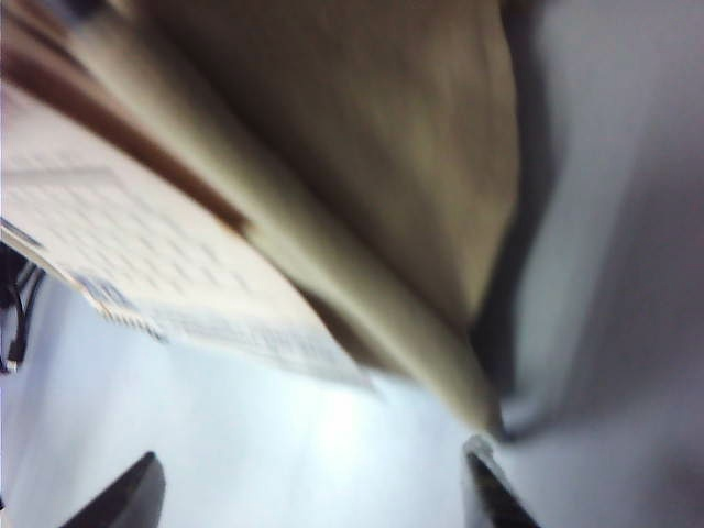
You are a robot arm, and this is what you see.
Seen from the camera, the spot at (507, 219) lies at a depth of 12.9 centimeters.
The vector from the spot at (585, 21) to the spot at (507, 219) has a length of 6.0 centimeters.
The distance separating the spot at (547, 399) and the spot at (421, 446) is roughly 4.1 centimeters.
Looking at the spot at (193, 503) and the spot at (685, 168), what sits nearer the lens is the spot at (685, 168).
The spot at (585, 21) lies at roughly 13.7 centimeters from the camera.
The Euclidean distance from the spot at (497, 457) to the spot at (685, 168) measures 8.4 centimeters.
